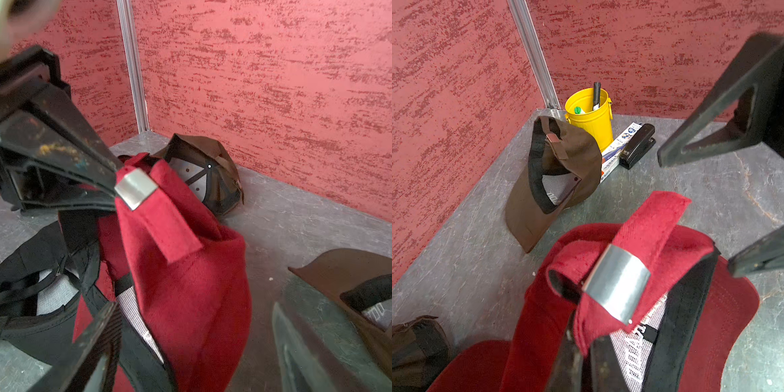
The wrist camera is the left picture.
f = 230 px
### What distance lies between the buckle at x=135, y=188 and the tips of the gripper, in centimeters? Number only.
6.9

